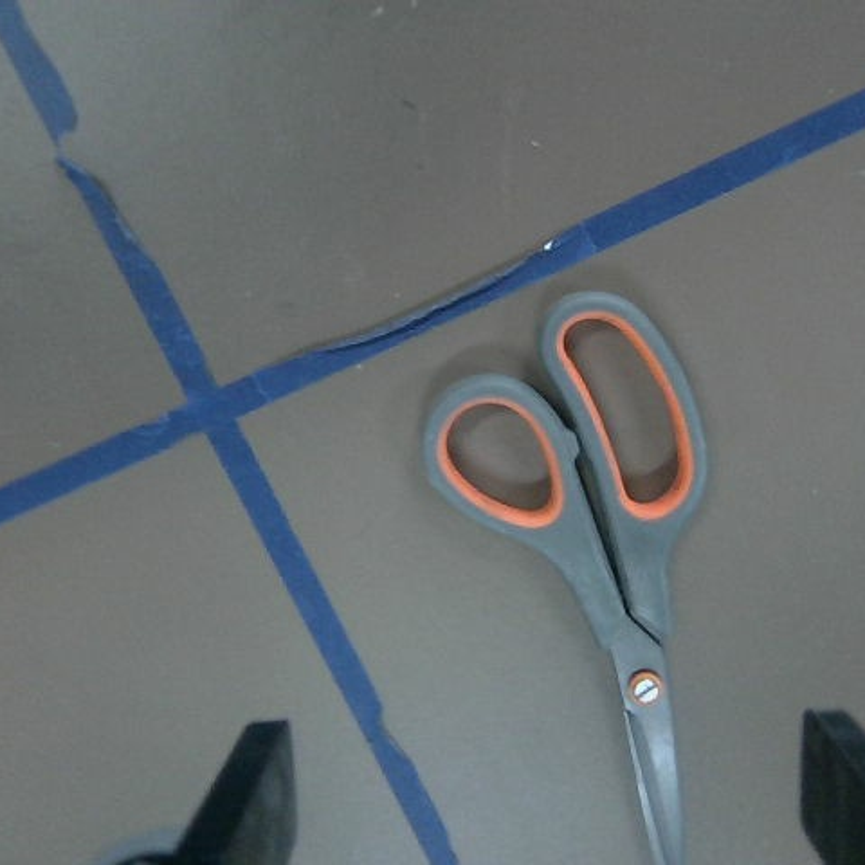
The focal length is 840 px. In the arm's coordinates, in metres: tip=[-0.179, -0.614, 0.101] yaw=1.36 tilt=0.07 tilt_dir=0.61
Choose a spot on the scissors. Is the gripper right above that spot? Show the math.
Scissors: pixel (593, 527)
Going straight down, the gripper lands at: (504, 575)
Offset right in the picture ≈ 0.026 m
Offset up in the picture ≈ 0.017 m
Picture right, in the arm's axes = (cos(yaw), sin(yaw)) = (cos(1.36), sin(1.36)) = (0.209, 0.978)
Picture up, in the arm's axes = (-sin(yaw), cos(yaw)) = (-0.978, 0.209)
Move = offset right × picture right + offset up × picture up = 0.026 × (0.209, 0.978) + 0.017 × (-0.978, 0.209) = (-0.011, 0.029) m
Target = tip + move = (-0.179, -0.614) + (-0.011, 0.029) = (-0.190, -0.585) m
Distance to move = √((-0.011)² + 0.029²) = 0.031 m
Lined up (within 0.02 m)? 0.031 ≥ 0.02, so no
